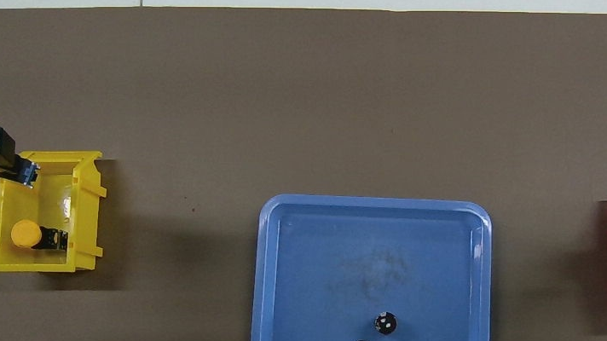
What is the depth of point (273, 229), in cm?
84.7
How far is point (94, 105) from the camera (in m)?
0.88
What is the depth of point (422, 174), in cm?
87.6
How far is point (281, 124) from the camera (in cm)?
88.1
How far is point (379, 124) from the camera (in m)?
0.88
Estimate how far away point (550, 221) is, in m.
0.87
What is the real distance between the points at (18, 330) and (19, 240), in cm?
14.7
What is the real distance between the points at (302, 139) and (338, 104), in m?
0.08
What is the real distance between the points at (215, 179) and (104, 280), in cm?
21.7
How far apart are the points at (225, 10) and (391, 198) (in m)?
0.39
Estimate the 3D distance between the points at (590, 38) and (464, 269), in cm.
40.6
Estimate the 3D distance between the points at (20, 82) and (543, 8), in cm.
80.9
